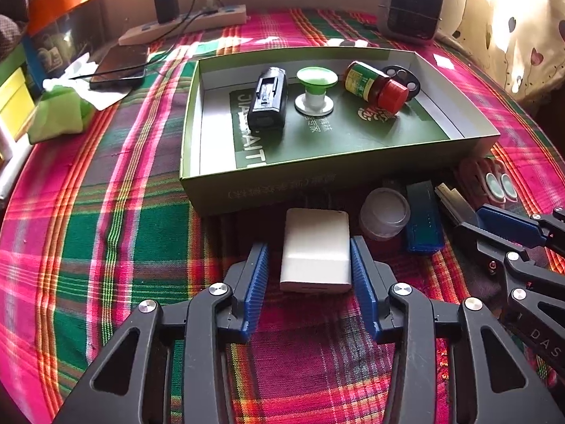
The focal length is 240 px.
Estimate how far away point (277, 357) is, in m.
0.093
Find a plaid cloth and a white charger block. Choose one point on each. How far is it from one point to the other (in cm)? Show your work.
Plaid cloth: pixel (102, 231), depth ≈ 11.9 cm
White charger block: pixel (316, 254), depth ≈ 10.7 cm
Difference across the image ≈ 14.2 cm
Depth difference = 11.9 − 10.7 = 1.2 cm
Straight-line distance = √(difference across the image² + depth difference²) = √(14.2² + 1.2²) = 14.3 cm
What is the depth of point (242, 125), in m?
0.184
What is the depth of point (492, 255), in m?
0.103
